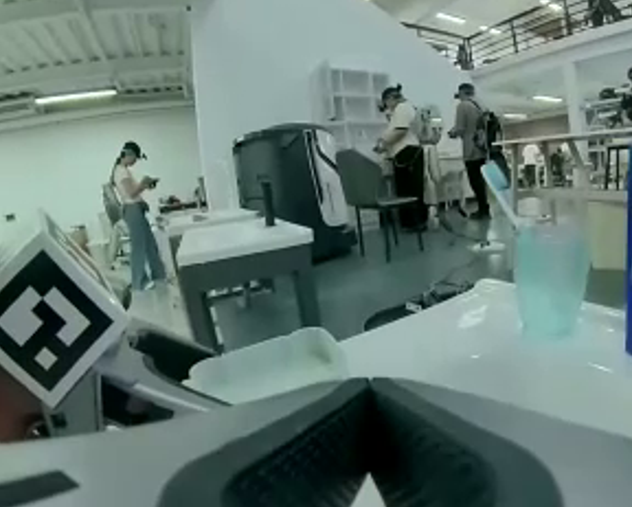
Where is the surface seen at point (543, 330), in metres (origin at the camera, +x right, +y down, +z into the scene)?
(0.212, 0.079, 0.270)

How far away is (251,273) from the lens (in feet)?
3.256

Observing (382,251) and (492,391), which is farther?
(382,251)

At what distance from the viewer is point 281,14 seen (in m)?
2.936

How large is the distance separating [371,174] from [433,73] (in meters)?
2.975

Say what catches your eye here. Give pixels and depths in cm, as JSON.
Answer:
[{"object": "tray", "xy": [253, 365], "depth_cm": 30.6}]

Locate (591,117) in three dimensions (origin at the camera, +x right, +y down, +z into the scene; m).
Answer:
(4.380, -2.131, 3.907)

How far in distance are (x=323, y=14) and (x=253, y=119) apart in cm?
154.6

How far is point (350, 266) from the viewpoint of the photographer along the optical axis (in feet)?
7.464

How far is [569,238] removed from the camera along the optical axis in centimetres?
24.4

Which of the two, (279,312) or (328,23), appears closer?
(279,312)

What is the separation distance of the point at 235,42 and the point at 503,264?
9.660 ft

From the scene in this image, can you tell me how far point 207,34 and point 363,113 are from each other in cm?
188.0

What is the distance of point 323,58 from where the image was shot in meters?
3.225

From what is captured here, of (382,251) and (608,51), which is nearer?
(382,251)

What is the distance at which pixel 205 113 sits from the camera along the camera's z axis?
2.431 m

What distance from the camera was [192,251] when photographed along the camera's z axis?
0.957 metres

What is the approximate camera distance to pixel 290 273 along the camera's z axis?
102.5cm
